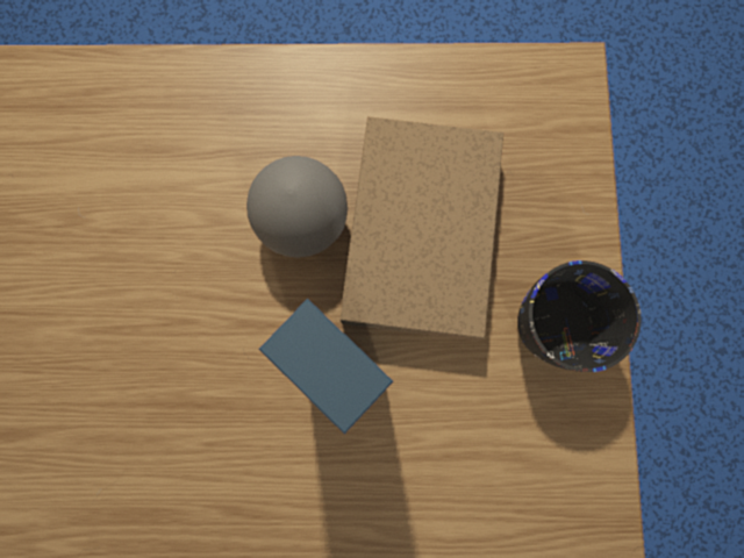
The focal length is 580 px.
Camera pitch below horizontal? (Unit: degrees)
81

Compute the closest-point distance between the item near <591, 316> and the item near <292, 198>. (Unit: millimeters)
126

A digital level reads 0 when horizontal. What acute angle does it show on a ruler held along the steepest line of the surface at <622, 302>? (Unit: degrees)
86

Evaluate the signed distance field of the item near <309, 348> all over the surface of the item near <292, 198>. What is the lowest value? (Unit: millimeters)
49

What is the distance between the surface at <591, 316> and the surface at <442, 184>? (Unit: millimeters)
138

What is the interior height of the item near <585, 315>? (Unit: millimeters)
54

